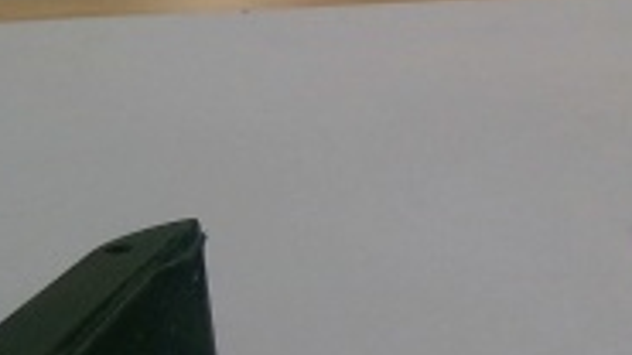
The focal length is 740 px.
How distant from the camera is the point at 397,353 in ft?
0.672

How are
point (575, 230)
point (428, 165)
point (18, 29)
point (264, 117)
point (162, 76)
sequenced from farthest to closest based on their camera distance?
1. point (18, 29)
2. point (162, 76)
3. point (264, 117)
4. point (428, 165)
5. point (575, 230)

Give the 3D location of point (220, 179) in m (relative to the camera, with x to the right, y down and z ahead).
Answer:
(-0.033, 0.001, 0.278)

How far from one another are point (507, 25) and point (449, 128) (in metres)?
0.137

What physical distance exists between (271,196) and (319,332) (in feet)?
0.232

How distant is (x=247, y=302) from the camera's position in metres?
0.223

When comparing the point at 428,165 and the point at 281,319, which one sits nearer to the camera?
the point at 281,319

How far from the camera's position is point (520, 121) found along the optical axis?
32.5cm

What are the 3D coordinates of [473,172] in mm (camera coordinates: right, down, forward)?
(62, -2, 287)

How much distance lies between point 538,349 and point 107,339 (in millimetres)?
157

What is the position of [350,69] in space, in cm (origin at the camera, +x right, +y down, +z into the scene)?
(1.8, -5.1, 36.3)

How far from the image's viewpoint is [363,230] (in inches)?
9.99

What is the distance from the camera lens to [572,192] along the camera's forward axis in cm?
27.5

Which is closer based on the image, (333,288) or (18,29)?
(333,288)

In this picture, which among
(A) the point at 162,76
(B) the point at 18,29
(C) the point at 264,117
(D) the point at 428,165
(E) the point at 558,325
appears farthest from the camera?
(B) the point at 18,29

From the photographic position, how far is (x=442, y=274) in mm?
234

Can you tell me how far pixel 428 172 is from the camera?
286 mm

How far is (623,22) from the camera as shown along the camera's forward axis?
442mm

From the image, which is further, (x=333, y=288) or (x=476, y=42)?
(x=476, y=42)

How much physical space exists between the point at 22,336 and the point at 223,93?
0.875 feet

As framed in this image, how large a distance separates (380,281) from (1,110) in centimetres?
17.2

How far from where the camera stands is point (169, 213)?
260 millimetres

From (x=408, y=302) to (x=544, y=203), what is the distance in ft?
0.260
